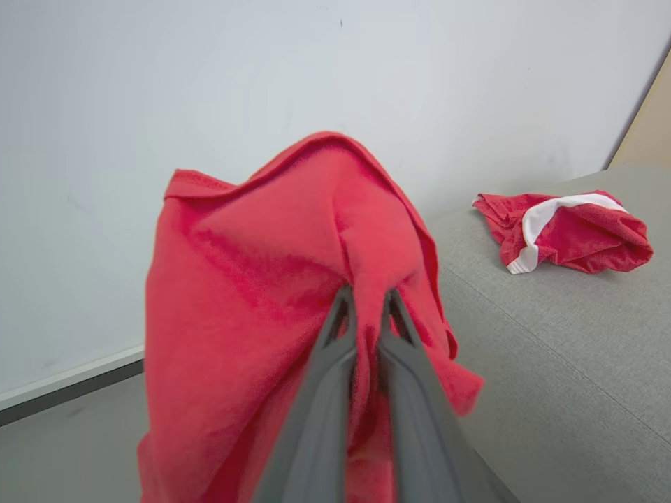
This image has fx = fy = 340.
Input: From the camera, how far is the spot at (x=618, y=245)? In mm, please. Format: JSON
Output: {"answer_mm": 423}
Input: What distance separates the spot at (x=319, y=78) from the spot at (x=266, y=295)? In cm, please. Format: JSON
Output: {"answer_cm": 54.3}
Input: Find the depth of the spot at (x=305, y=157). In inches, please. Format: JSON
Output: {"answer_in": 5.6}
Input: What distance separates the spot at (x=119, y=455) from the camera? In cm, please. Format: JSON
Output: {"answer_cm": 56.1}
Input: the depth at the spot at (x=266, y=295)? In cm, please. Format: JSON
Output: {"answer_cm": 12.4}
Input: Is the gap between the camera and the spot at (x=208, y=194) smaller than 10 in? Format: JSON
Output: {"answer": true}
